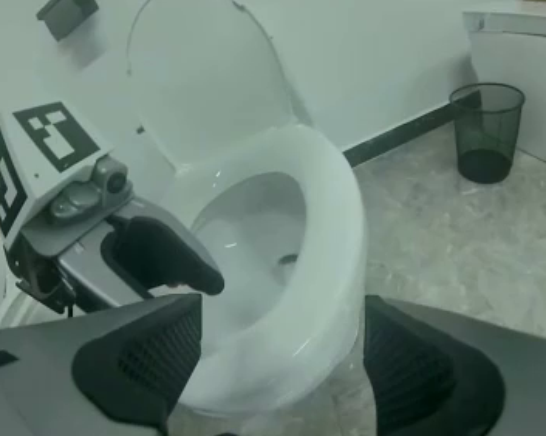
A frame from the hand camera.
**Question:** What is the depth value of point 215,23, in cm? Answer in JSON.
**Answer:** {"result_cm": 38.5}

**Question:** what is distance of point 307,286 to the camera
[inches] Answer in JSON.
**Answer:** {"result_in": 7.5}

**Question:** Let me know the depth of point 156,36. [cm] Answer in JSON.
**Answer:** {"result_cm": 39.0}

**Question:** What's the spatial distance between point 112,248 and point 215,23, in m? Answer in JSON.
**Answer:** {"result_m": 0.492}

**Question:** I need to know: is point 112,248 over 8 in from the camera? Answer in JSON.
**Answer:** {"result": false}

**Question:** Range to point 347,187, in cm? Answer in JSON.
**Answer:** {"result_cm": 26.0}

